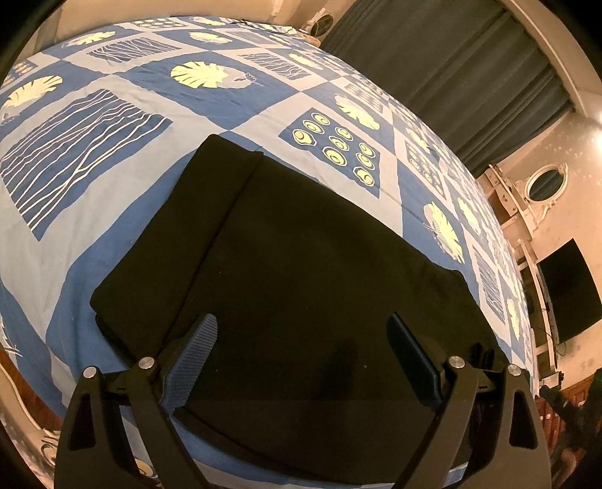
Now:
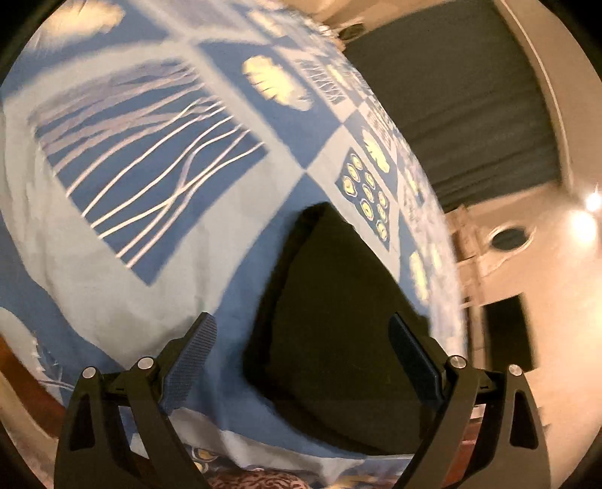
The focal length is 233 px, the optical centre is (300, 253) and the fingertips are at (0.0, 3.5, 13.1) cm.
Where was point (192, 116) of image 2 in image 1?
[100, 121]
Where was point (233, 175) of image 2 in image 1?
[131, 150]
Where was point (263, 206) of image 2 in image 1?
[158, 166]
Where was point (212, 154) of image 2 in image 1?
[113, 141]
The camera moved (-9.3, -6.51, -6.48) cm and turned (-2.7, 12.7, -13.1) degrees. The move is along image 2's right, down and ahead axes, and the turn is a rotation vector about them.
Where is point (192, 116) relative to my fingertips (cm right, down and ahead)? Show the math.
Match in image 1: (100, 121)
Lens distortion: too large to triangulate
Estimated depth ≈ 14.7 cm
Right of the camera ≈ -8.6 cm
Down from the camera ≈ -10.9 cm
Offset = (right, down, depth) − fingertips = (-8.6, -10.9, 14.7) − (0.0, 3.5, 13.1) = (-8.6, -14.4, 1.6) cm
If I closed now, would that point be between the fingertips? no
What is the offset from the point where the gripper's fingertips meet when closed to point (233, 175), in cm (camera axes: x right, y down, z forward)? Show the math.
Match in image 1: (131, 150)
Lens distortion: too large to triangulate
Estimated depth ≈ 16.7 cm
Right of the camera ≈ -5.2 cm
Down from the camera ≈ -6.0 cm
Offset = (right, down, depth) − fingertips = (-5.2, -6.0, 16.7) − (0.0, 3.5, 13.1) = (-5.2, -9.5, 3.6) cm
If I closed now, would that point be between the fingertips? no
